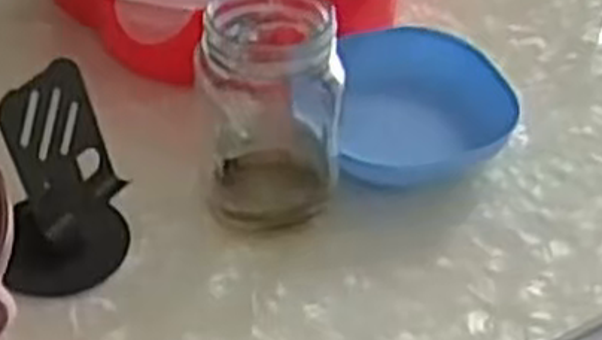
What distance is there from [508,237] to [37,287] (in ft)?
0.882

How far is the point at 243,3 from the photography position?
1.928ft

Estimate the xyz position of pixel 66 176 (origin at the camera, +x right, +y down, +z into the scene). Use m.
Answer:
(-0.123, 0.003, 0.555)

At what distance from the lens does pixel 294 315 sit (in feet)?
1.896

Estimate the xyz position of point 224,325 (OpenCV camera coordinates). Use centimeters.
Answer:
(-4.1, 8.4, 57.2)

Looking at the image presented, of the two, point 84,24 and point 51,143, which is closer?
point 51,143

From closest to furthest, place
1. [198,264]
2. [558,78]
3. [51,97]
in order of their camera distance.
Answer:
[51,97] < [198,264] < [558,78]

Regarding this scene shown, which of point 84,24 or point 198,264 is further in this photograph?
point 84,24

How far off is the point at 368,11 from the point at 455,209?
0.516ft

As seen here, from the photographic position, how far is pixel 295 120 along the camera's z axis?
60.9cm

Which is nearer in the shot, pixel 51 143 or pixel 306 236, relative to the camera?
pixel 51 143

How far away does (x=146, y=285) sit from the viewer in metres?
0.588

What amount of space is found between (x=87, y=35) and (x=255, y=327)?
0.967 feet

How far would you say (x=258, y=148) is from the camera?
0.622m

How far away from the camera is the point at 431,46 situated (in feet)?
2.347

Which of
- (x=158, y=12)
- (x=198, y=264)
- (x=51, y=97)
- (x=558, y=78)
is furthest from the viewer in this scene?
(x=558, y=78)

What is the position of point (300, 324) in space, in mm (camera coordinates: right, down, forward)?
(0, 83, 573)

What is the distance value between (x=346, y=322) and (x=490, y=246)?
0.101 m

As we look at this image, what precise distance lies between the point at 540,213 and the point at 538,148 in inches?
2.39

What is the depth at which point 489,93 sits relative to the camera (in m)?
0.686

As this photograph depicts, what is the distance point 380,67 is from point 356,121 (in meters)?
0.050

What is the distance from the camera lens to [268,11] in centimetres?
58.6

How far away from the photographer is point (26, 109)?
1.717 ft
